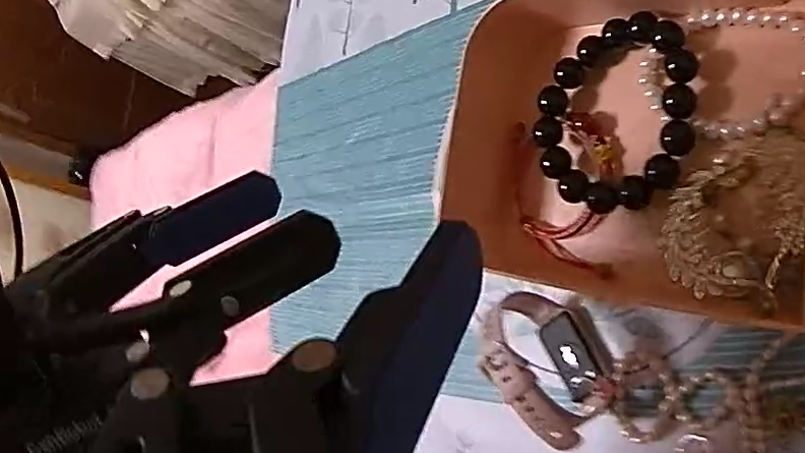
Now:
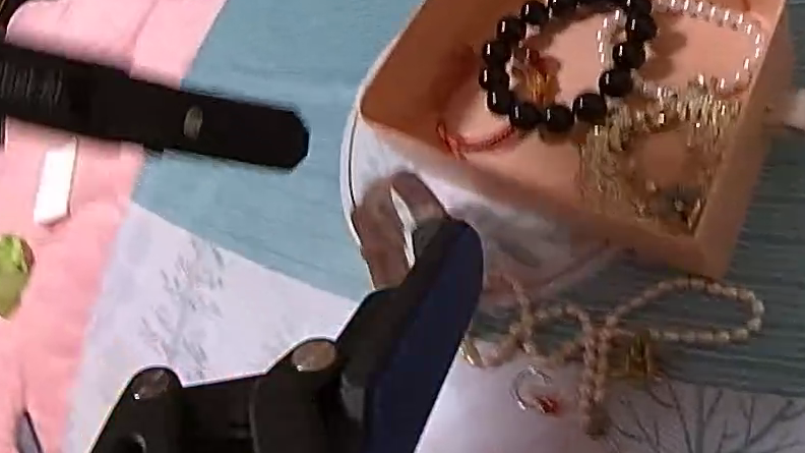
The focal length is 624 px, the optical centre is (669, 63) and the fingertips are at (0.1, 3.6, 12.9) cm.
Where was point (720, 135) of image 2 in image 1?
[802, 168]
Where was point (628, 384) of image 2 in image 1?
[785, 430]
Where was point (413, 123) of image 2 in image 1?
[497, 221]
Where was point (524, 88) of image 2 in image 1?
[589, 159]
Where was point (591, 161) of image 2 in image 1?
[674, 238]
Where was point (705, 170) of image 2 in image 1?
[797, 209]
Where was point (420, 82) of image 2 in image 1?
[487, 178]
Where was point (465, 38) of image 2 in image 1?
[511, 116]
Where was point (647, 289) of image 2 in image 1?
[776, 339]
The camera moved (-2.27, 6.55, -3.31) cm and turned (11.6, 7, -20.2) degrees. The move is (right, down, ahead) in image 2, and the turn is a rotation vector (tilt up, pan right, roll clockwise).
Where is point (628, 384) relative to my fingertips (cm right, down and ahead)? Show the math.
Same point in image 1: (785, 430)
Lens distortion: too large to triangulate
Estimated depth: about 21.2 cm
Right of the camera: about -1.6 cm
Down from the camera: about 12.1 cm
From the fingertips = (right, down, depth) - fingertips = (-1.6, 12.1, 21.2) - (0.1, 3.6, 12.9) = (-1.7, 8.5, 8.3) cm
Between the fingers? no
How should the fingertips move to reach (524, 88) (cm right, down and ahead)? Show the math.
Same point in image 1: (589, 159)
Lens distortion: small
With the camera's turn undone = (589, 159) rotated by (-11.6, -7, 20.2) degrees = (451, 245)
Disparity in y = 245 - 88 = 157 px
Pixels from centre = 245 - 63 = 182 px
Depth = (focal length * move down - pixels from centre * move ahead) / disparity = (624 * 6.55 - 182 * (-3.31)) / 157 = (4087.2 - (-602.42)) / 157 = 4689.62 / 157 = 29.9 cm
Right of the camera: about -7.1 cm
Down from the camera: about 1.2 cm
From the fingertips = (right, down, depth) - fingertips = (-7.1, 1.2, 29.9) - (0.1, 3.6, 12.9) = (-7.2, -2.4, 17.0) cm
Between the fingers? no
